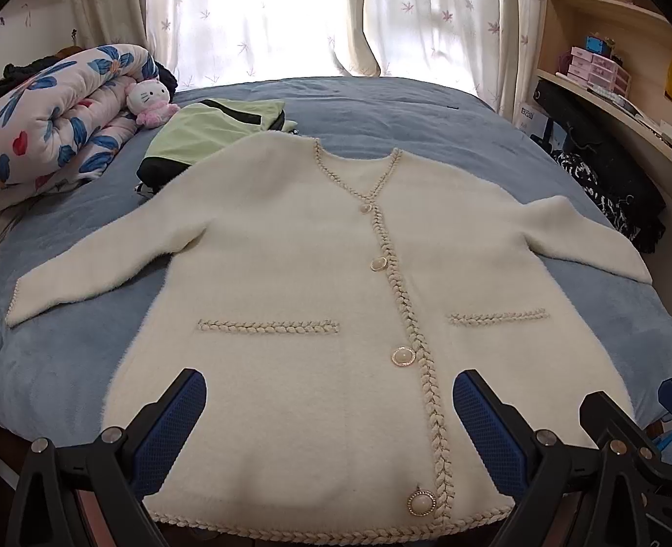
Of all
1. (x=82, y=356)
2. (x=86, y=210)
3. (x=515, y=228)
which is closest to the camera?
(x=82, y=356)

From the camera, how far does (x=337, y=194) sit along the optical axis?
1.588ft

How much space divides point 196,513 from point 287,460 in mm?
92

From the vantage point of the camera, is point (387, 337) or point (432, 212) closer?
point (387, 337)

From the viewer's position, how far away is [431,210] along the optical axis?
45.9 cm

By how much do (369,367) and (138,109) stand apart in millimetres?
1059

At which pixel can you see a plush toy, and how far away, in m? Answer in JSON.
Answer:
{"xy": [149, 101], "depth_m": 0.742}

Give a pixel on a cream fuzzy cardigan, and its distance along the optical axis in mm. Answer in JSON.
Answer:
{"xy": [308, 269], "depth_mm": 356}

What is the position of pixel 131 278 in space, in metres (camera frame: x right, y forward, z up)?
(-0.291, 0.358, -0.004)

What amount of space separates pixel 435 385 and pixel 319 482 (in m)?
0.13

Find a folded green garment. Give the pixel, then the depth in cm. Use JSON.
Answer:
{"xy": [211, 127], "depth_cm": 54.9}

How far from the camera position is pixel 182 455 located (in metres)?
0.19

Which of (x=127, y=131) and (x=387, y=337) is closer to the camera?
(x=387, y=337)

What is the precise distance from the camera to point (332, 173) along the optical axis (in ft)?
1.75

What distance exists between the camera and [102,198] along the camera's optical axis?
52.9cm

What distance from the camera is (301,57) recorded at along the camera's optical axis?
1.13m

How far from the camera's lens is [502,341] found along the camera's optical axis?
0.28 metres

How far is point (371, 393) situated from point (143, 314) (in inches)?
11.17

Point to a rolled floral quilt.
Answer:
[45,118]

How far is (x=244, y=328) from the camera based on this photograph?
0.29 m

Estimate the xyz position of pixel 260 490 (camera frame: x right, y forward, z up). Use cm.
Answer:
(-5.7, 17.9, -16.4)

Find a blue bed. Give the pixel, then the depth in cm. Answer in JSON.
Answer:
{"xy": [425, 113], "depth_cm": 83.1}
